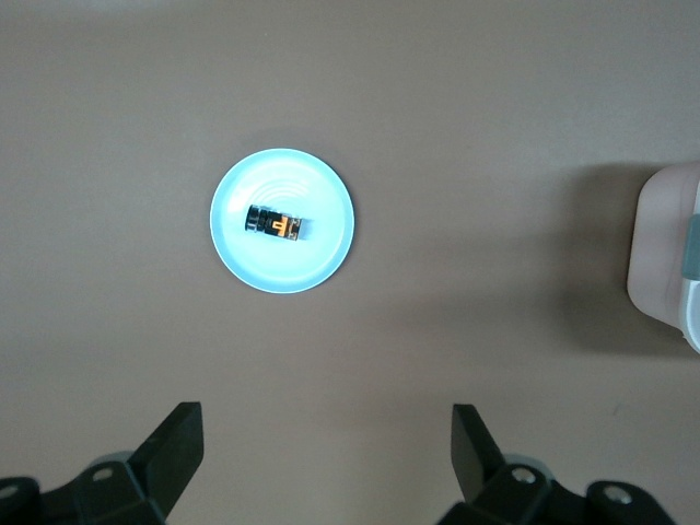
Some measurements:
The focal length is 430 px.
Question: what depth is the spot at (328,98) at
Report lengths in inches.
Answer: 21.3 inches

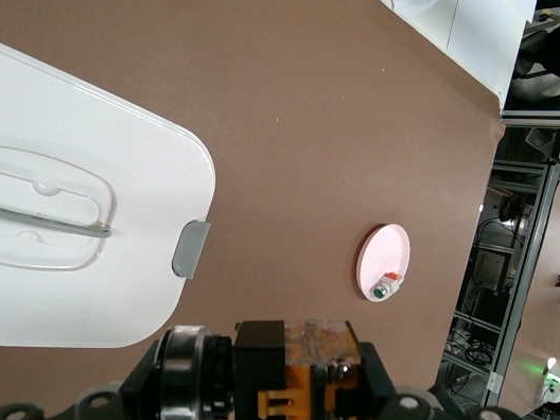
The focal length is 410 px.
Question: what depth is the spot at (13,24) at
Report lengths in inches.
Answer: 17.3 inches

